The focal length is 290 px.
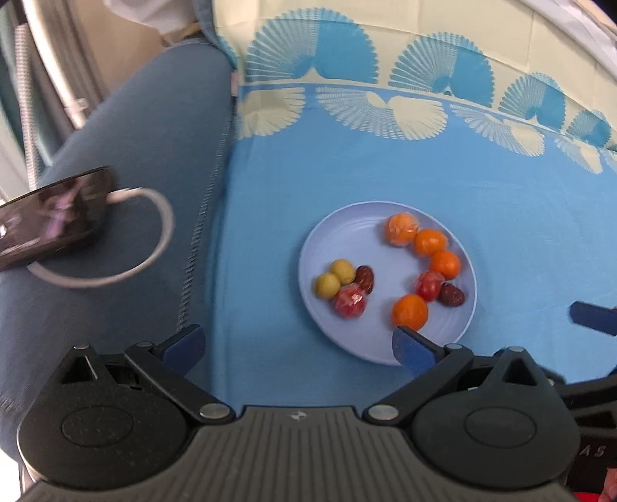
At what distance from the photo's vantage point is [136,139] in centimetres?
23.8

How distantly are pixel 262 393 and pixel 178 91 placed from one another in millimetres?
379

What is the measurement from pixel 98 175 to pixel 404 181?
0.39 meters

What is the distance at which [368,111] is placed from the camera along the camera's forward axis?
0.49 metres

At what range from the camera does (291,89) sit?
19.54 inches

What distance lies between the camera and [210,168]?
1.150 ft

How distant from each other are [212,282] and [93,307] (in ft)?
0.51

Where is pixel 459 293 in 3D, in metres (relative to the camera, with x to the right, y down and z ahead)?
(0.171, 0.039, 0.274)

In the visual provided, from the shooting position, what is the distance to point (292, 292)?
30.1 centimetres

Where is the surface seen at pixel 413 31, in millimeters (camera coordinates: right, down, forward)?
(225, -453, 410)

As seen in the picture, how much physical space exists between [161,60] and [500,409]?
587mm

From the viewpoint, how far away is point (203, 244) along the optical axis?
311 mm

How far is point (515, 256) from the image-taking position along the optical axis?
321 mm

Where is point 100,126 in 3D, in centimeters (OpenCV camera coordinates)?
(-22.8, -14.9, 24.0)

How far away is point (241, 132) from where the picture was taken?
473 mm

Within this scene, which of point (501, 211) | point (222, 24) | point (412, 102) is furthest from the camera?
point (412, 102)

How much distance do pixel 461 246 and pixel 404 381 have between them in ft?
0.56

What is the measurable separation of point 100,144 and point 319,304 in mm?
280

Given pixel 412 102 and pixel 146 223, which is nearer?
pixel 146 223

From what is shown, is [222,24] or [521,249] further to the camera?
[222,24]

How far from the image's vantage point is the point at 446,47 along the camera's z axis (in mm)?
424

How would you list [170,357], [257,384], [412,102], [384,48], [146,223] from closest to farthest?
[170,357] → [146,223] → [257,384] → [384,48] → [412,102]

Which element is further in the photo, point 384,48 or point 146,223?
point 384,48
